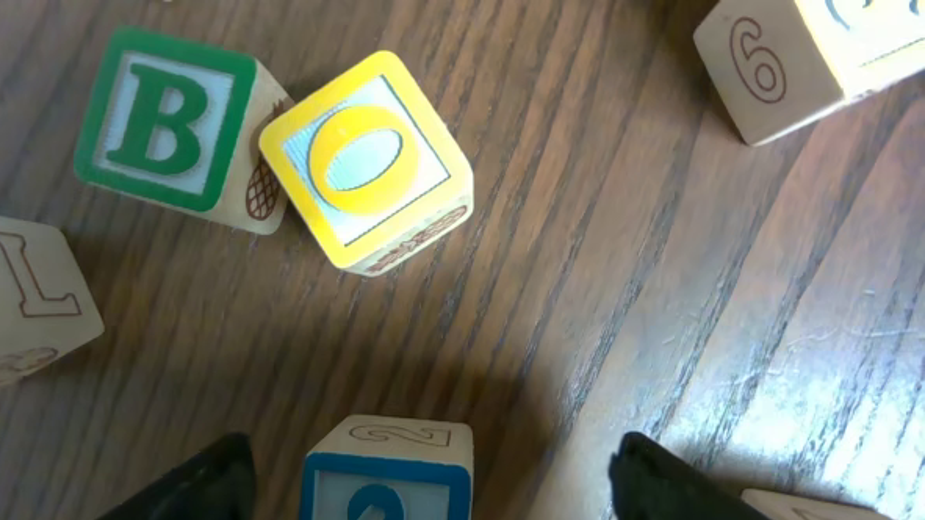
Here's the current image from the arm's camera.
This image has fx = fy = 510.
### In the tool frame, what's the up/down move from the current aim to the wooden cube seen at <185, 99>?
2.4 in up in the tool frame.

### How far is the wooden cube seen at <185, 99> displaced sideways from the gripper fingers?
Best guess: 1.7 in left.

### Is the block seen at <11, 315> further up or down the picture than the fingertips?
The block seen at <11, 315> is further up in the picture.

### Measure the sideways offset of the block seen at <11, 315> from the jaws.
3.2 in left to line up with the block seen at <11, 315>.

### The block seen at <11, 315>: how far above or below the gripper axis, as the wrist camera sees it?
Nudge it 0.9 in up.

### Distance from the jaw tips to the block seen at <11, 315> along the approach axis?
Around 0.6 in forward.

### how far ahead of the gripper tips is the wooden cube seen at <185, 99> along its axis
Still 1.0 in.

